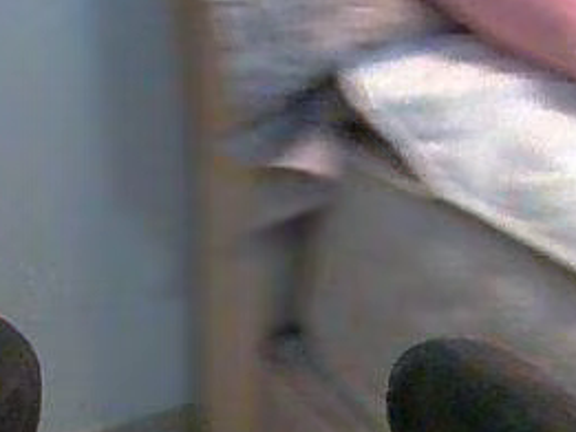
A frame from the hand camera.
Prompt: Say which is more distant from the camera: the point at column 411, row 18 or the point at column 144, row 283. Format: JSON
Response: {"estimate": "point at column 144, row 283"}

Prompt: Which is closest to the camera between the point at column 219, row 364 and the point at column 466, row 203? Format: JSON
Response: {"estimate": "point at column 466, row 203"}

Prompt: Report the depth value at the point at column 270, row 366. In cm, please. A rough figure will do. Format: JSON
Response: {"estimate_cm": 95}

Prompt: If I drew a straight line from the point at column 219, row 364 to the point at column 466, row 203, how long would it be? In cm, please. A rough figure will do. Format: JSON
Response: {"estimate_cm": 43}

Prompt: Give the depth of the point at column 435, row 111 relative to the camera. In cm, please. A rough figure will do. Format: JSON
Response: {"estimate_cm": 74}

Prompt: Checking: how far is the point at column 144, row 283 from the point at column 411, row 18? In cm, please. A rough figure will do. Format: JSON
Response: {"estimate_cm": 41}

